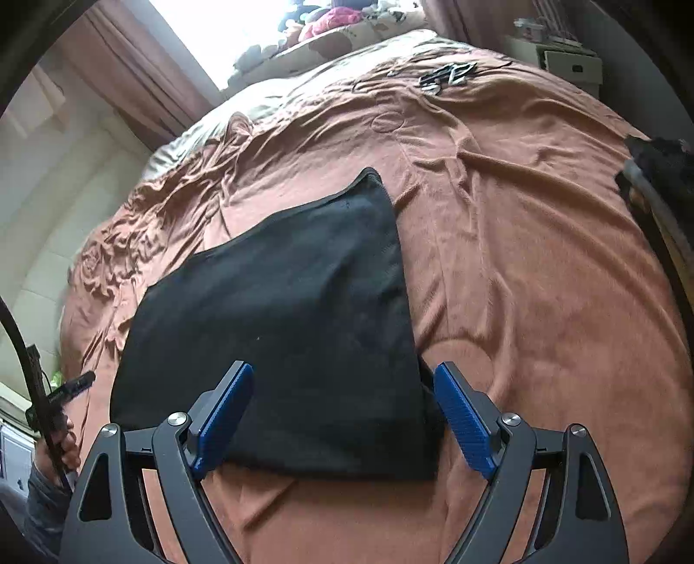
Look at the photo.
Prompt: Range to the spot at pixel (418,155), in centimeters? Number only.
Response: 30.0

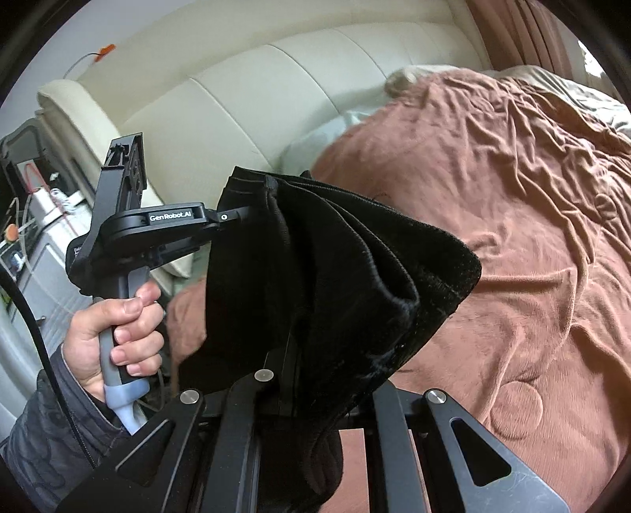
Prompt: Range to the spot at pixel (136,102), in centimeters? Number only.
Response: 40.3

